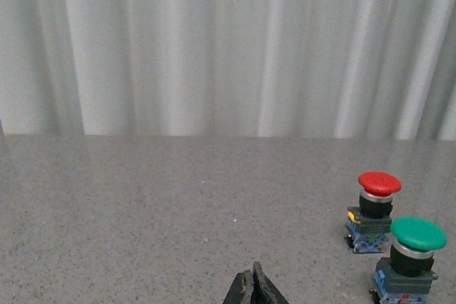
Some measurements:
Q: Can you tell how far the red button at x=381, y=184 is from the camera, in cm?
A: 34.0 centimetres.
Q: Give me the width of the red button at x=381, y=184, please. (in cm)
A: 3.7 centimetres.
